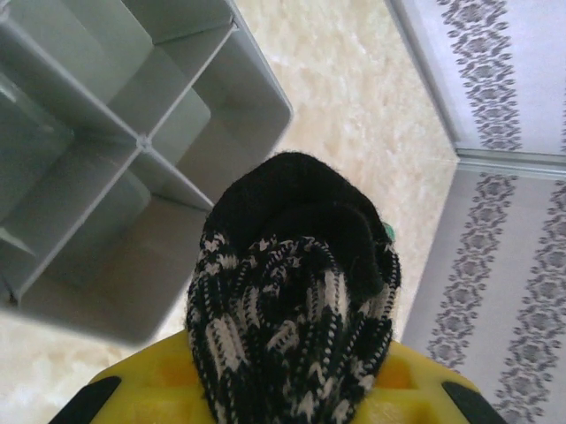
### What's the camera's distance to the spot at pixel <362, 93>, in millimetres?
409 millimetres

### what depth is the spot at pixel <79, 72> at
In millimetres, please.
189 millimetres

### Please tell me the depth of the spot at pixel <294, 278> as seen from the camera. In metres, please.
0.067 metres

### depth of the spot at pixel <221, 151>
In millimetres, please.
231 millimetres

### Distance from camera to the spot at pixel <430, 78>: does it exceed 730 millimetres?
No

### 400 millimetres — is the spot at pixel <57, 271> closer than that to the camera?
Yes

